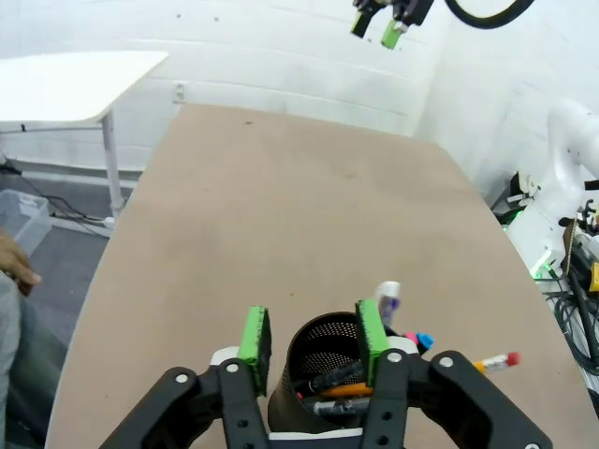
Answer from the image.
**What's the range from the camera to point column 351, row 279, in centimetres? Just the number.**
37.3

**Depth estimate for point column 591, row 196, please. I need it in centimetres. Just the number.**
82.1

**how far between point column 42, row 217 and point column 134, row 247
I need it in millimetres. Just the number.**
1501

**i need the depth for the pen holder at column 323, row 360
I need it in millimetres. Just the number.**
237

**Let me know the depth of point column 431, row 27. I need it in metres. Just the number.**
1.294

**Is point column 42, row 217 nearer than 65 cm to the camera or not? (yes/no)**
No.

